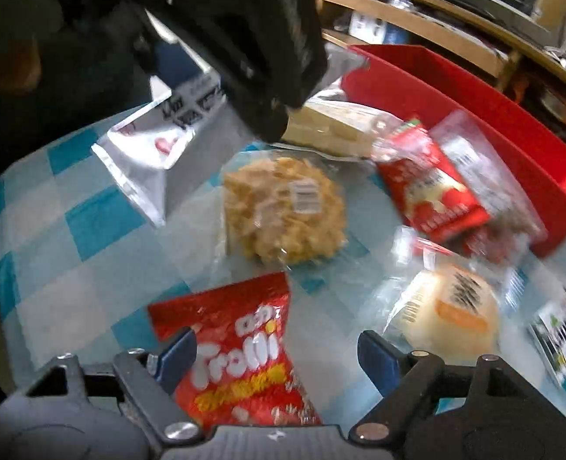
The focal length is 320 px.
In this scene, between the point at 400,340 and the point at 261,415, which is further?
the point at 400,340

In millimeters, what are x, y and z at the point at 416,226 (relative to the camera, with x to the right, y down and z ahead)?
(95, -3, 219)

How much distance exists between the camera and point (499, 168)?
21.2 centimetres

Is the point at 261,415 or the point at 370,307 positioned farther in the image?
the point at 370,307

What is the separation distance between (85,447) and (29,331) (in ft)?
0.499

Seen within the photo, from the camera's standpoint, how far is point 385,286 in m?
0.190

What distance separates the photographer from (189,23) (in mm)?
71

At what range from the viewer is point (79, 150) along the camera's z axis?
246 mm

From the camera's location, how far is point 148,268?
0.179m

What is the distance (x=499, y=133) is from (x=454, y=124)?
0.041 m

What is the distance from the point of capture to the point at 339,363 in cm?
15.9

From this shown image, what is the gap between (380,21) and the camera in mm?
909

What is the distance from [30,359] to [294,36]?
19.6 cm

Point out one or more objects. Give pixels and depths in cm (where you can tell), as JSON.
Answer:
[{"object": "red packet", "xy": [430, 187], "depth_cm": 22.0}, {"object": "red Trolli bag", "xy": [243, 357]}, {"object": "sandwich pack", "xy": [339, 126], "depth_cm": 21.4}, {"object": "round bun", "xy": [448, 309], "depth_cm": 14.0}]

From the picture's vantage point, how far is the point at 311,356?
160mm

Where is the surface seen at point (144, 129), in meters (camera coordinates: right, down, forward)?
(-0.063, -0.047, 0.135)

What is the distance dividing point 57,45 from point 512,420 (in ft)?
1.329
